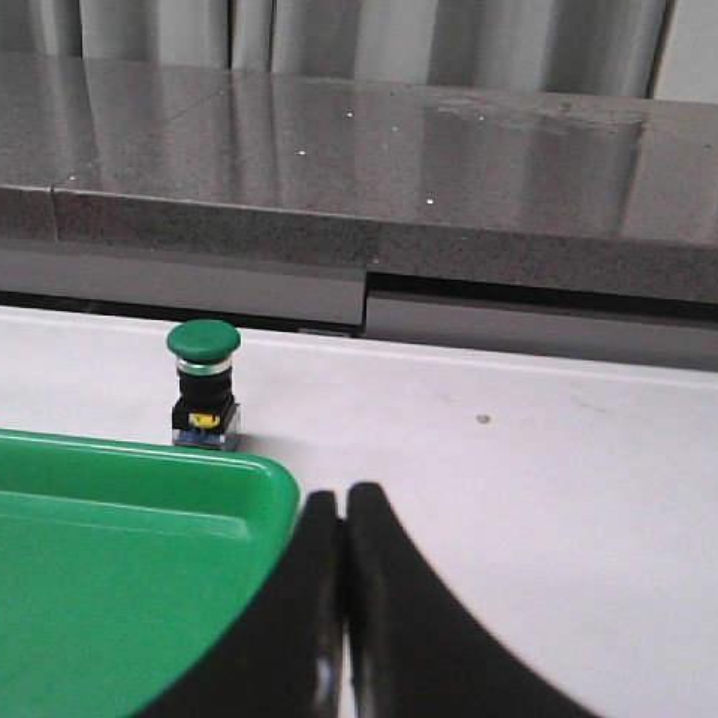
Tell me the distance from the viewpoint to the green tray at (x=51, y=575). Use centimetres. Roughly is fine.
about 33 centimetres
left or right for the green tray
left
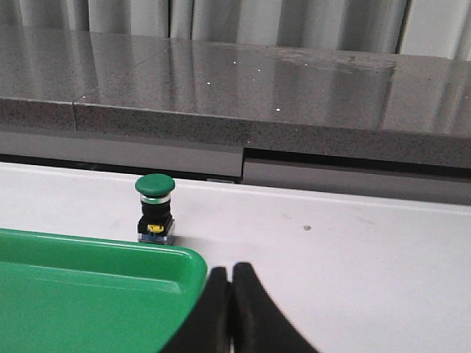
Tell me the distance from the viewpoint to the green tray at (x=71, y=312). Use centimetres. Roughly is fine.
about 33 centimetres
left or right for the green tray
left
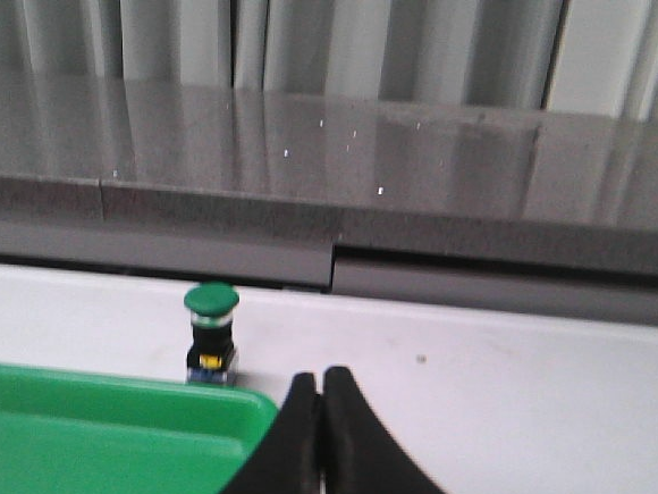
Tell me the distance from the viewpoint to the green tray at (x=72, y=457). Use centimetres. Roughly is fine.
about 35 centimetres
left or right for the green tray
left
